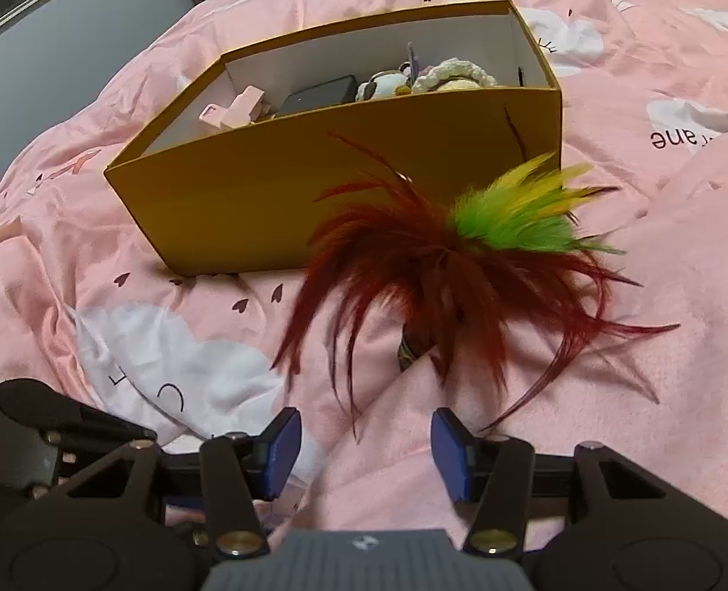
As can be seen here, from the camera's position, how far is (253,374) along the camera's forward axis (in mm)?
269

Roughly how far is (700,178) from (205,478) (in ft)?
1.029

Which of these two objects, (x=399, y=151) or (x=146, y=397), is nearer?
(x=399, y=151)

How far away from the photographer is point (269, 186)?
0.253 m

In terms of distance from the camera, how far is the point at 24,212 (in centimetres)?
33.6

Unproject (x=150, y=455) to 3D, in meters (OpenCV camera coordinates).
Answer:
(-0.046, 0.034, 0.081)

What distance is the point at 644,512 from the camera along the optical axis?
5.4cm

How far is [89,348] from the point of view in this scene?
0.923 feet

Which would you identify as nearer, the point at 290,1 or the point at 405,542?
the point at 405,542

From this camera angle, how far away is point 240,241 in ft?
0.969

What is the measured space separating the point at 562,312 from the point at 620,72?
38.2 centimetres

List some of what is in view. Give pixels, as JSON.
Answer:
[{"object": "dark-red-and-green feather tuft", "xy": [456, 267]}]

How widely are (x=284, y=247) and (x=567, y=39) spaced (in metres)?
0.401

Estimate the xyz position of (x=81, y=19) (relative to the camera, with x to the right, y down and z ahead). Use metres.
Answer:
(-1.096, -1.092, 1.156)

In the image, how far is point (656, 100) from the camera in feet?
0.993

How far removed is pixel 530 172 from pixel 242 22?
1.664 ft

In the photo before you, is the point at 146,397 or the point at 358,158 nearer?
the point at 358,158

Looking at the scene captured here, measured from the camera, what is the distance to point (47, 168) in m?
0.478
